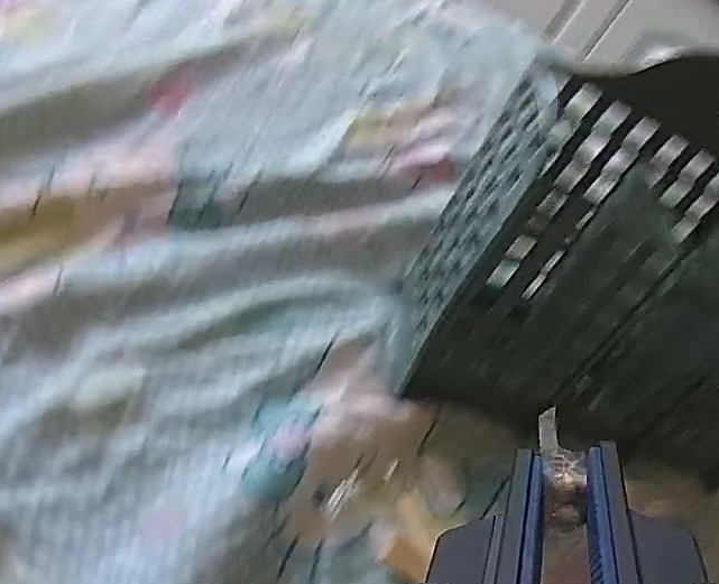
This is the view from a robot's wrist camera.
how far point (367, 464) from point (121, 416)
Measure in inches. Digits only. 3
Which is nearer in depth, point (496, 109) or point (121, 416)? point (121, 416)
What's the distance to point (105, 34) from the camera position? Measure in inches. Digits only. 13
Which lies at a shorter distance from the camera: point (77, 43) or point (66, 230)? point (66, 230)
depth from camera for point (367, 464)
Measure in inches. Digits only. 9
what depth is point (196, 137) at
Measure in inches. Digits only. 12
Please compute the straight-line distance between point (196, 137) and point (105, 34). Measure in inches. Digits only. 4
